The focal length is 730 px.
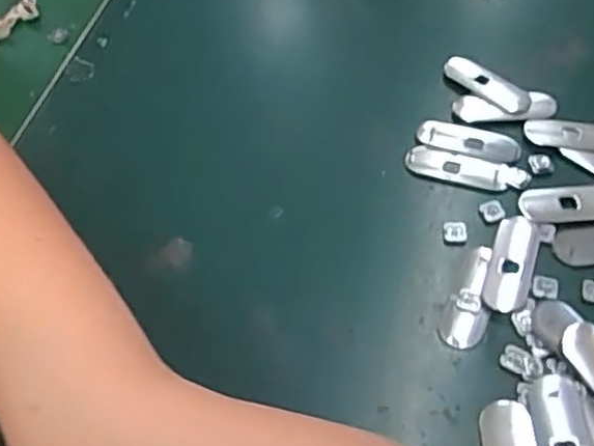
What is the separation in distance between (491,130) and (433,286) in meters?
0.095

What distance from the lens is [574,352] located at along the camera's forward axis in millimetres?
282

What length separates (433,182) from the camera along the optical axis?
0.345 m

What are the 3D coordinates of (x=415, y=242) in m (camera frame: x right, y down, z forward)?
(0.053, 0.009, 0.327)

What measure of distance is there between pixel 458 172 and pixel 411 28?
112mm

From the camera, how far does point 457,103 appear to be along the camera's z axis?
1.221ft

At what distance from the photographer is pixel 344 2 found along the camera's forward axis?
1.445 feet

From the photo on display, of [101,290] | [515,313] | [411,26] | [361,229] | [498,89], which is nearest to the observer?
[101,290]

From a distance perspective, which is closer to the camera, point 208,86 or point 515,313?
point 515,313

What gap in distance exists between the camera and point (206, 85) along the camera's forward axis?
400mm

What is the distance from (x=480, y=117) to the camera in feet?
1.197

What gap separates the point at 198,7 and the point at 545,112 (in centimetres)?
21.1

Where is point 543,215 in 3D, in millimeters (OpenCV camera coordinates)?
(111, -4, 326)

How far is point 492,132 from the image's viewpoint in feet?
1.174

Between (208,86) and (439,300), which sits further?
(208,86)

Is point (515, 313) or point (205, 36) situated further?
point (205, 36)

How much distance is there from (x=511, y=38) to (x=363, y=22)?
0.085 m

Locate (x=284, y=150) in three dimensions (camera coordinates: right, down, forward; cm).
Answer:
(-0.6, -3.6, 36.8)

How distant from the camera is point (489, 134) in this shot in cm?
35.6

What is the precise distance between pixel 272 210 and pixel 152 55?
5.22 inches

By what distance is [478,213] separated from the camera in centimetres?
33.2

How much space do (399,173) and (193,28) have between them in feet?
0.532

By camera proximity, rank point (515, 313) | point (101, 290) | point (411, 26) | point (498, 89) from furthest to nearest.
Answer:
point (411, 26) → point (498, 89) → point (515, 313) → point (101, 290)
